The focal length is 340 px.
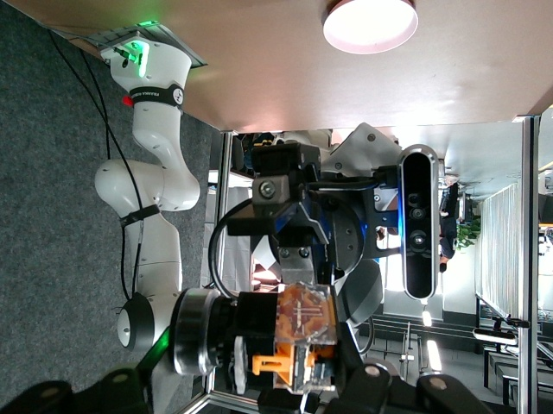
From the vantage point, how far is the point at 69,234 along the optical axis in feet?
2.927

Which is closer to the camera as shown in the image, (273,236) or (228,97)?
(273,236)

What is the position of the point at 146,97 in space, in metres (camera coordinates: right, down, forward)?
(-0.313, -0.269, 0.786)

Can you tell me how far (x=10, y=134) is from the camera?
2.447 feet

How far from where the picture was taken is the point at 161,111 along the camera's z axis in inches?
31.15

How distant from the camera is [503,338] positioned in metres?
1.107

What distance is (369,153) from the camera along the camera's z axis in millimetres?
296

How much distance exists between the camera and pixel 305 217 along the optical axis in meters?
0.222

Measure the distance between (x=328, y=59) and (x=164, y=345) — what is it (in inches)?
34.70

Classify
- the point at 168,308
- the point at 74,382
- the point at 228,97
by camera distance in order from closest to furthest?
the point at 168,308, the point at 74,382, the point at 228,97

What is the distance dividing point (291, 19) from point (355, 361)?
2.454 feet

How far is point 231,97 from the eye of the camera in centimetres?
115.9

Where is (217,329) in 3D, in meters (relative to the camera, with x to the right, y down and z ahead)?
(-0.025, 0.047, 0.133)

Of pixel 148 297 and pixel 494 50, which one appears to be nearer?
pixel 148 297

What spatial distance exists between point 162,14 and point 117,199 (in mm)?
414

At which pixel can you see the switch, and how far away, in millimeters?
(304, 332), 128 millimeters

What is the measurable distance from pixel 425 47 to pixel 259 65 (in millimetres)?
425

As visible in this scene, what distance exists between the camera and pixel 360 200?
268 millimetres
